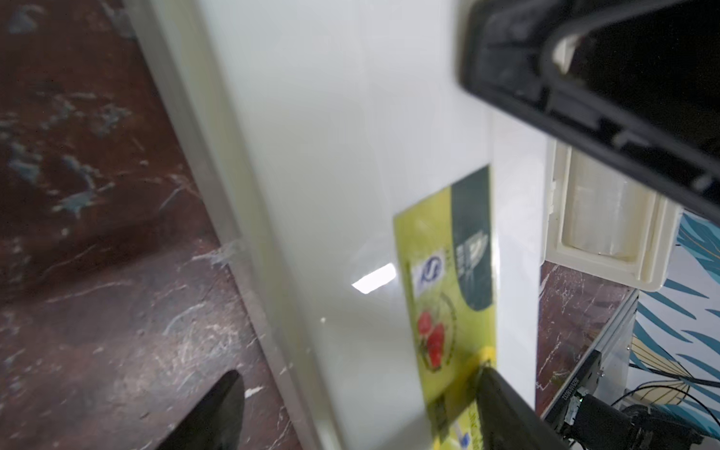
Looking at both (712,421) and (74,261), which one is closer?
(74,261)

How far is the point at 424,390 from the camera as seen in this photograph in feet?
0.288

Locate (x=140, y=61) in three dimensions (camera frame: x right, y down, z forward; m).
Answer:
(-0.073, -0.051, 0.103)

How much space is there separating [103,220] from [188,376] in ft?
0.230

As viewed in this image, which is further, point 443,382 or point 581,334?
point 581,334

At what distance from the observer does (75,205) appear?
10.3 cm

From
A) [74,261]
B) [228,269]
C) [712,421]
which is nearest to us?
[74,261]

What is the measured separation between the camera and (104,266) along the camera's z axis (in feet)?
0.368

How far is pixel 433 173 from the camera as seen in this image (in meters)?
0.065

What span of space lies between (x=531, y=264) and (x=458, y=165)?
5.4 cm

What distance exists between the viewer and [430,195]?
6.7cm

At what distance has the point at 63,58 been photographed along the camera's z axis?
0.092 meters

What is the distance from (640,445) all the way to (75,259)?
58.0cm

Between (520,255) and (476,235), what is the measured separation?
0.026 meters

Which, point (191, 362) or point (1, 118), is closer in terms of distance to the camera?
point (1, 118)

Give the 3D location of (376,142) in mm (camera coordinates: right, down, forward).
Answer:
(3, -14, 55)

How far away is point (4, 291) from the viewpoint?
9.9cm

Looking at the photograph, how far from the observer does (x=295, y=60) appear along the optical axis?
0.045 m

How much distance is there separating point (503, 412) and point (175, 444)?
0.074 meters

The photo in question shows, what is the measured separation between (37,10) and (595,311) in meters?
0.631

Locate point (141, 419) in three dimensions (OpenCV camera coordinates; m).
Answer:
(-0.087, 0.072, 0.133)

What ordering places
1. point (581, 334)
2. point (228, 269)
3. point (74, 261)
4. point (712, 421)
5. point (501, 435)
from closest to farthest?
point (501, 435) → point (74, 261) → point (228, 269) → point (581, 334) → point (712, 421)

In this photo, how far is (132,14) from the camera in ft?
0.324
